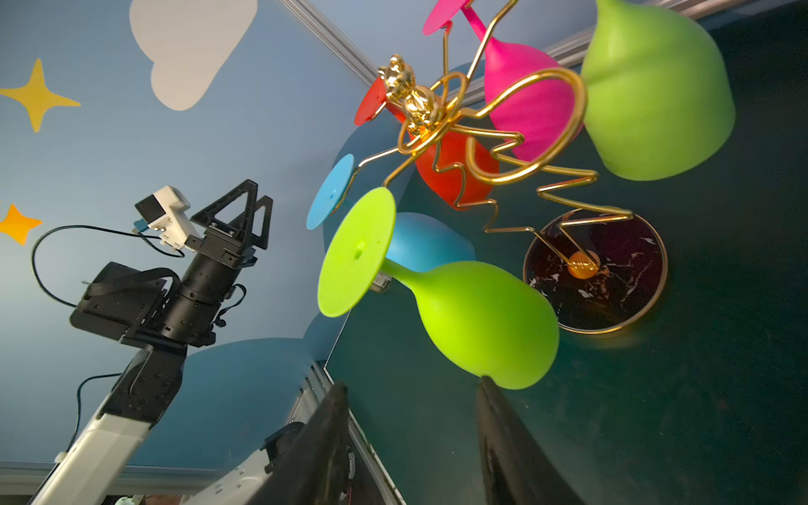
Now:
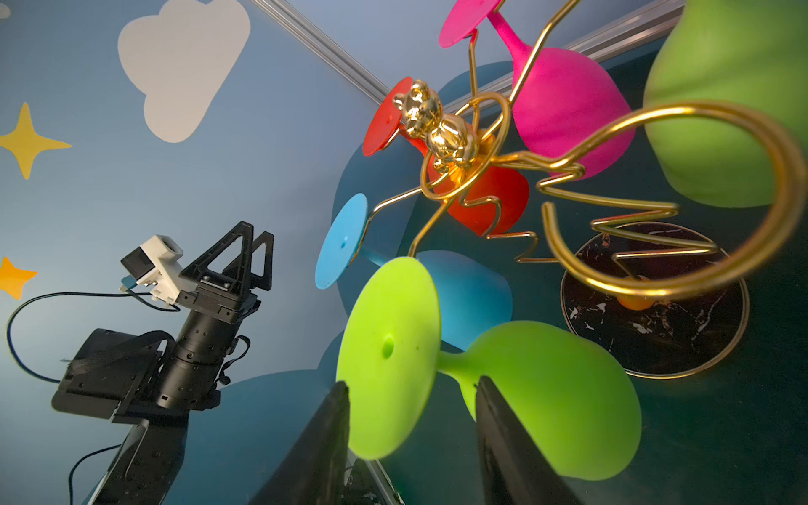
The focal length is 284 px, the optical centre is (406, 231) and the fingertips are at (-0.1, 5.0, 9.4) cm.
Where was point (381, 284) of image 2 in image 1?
[357, 211]
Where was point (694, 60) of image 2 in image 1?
[606, 55]
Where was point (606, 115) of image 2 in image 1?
[556, 102]
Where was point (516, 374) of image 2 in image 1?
[462, 293]
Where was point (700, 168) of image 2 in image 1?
[616, 145]
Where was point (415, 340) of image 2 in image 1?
[377, 237]
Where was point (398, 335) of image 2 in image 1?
[367, 240]
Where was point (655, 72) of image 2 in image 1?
[585, 65]
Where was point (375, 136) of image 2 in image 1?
[365, 110]
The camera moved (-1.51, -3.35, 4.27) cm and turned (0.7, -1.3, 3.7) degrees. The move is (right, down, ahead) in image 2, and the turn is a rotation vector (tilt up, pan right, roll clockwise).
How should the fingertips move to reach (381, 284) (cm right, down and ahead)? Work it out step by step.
Same point in image 1: (357, 211)
Lens distortion: small
With the camera's turn undone = (357, 211) rotated by (-0.7, 1.3, -3.7) degrees = (363, 218)
Disparity in y = 218 - 284 = -66 px
Pixels from centre = 218 - 231 = -13 px
Depth = (focal length * move down - pixels from centre * move ahead) / disparity = (284 * (-3.35) - (-13) * 4.27) / (-66) = (-951.4 - (-55.51)) / (-66) = -895.89 / (-66) = 13.6 cm
Right of the camera = (x - centre x) * depth / focal length = (381 - 406) * 13.6 / 284 = -1.2 cm
Down from the camera = (y - centre y) * depth / focal length = (284 - 231) * 13.6 / 284 = 2.5 cm
Offset = (right, down, depth) - fingertips = (-1.2, 2.5, 13.6) - (-0.1, 5.0, 9.4) = (-1.1, -2.5, 4.2) cm
Would closing now pinch that exact spot? no
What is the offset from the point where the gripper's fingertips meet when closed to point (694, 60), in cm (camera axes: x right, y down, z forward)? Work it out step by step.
Same point in image 1: (606, 55)
Lens distortion: small
With the camera's turn undone = (606, 55) rotated by (-0.7, 1.3, -3.7) degrees = (602, 44)
Disparity in x = 602 - 694 = -92 px
Pixels from centre = 602 - 406 = 196 px
Depth = (focal length * move right - pixels from centre * move ahead) / disparity = (284 * (-1.51) - 196 * 4.27) / (-92) = (-428.84 - 836.92) / (-92) = -1265.76 / (-92) = 13.8 cm
Right of the camera ≈ 14.1 cm
Down from the camera ≈ -7.8 cm
Offset = (right, down, depth) - fingertips = (14.1, -7.8, 13.8) - (-0.1, 5.0, 9.4) = (14.2, -12.8, 4.4) cm
Would closing now pinch that exact spot? no
